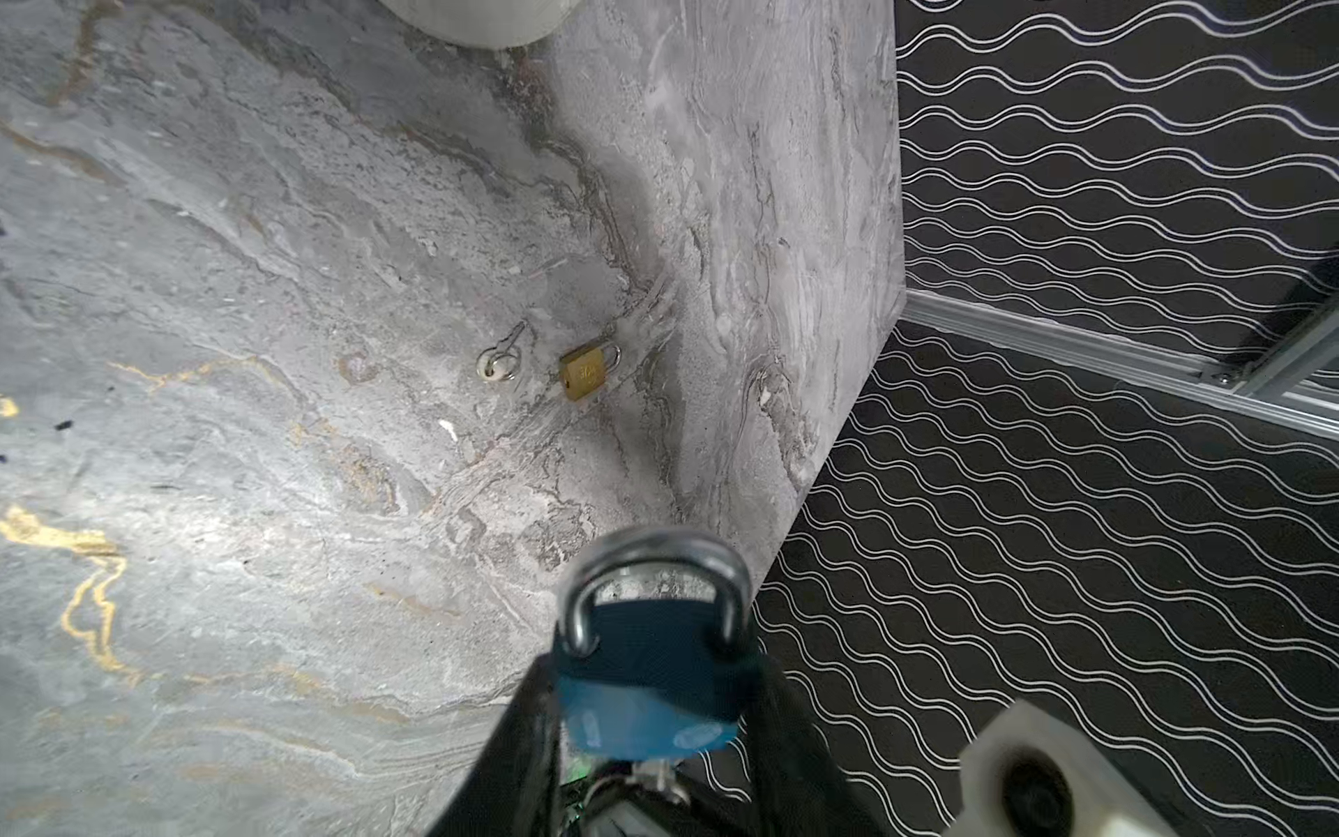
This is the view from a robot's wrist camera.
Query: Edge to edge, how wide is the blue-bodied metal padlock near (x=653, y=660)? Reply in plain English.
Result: Edge to edge, the blue-bodied metal padlock near (x=653, y=660) spans 36 millimeters.
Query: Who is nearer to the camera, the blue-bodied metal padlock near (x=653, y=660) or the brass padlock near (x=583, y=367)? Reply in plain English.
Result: Between the brass padlock near (x=583, y=367) and the blue-bodied metal padlock near (x=653, y=660), the nearer to the camera turns out to be the blue-bodied metal padlock.
